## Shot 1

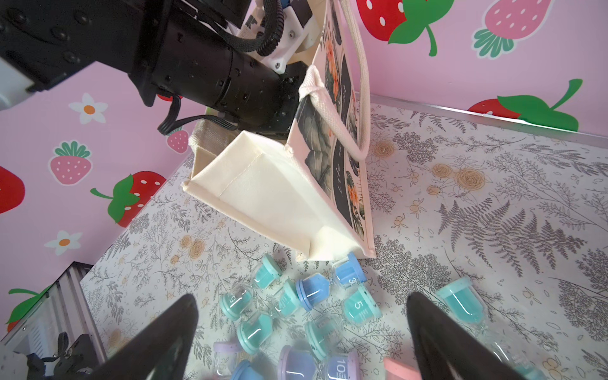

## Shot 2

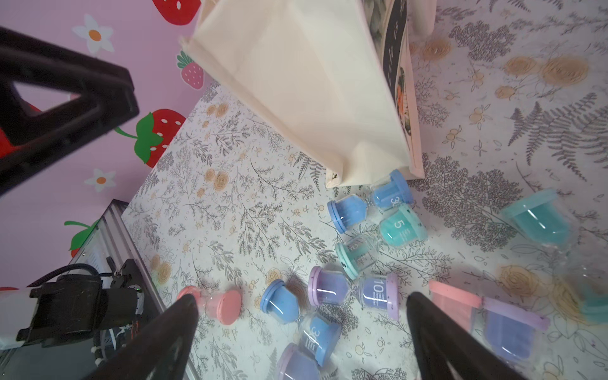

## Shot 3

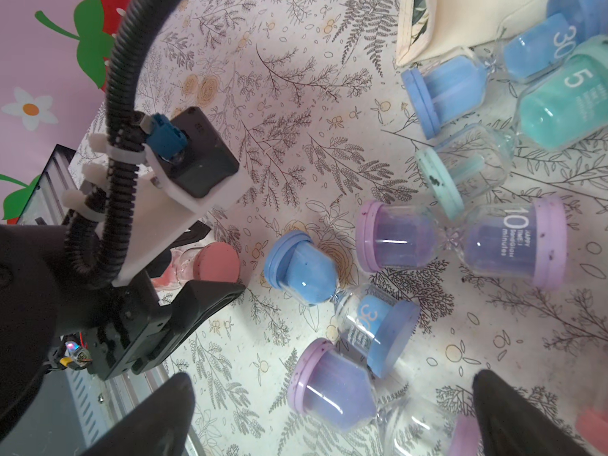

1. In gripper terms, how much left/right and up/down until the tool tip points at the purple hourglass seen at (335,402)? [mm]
right 1 mm, down 69 mm
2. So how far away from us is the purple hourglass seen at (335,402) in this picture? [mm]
164 mm
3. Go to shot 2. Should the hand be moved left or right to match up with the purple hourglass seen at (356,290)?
right
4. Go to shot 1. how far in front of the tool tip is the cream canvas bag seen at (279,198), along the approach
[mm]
149 mm
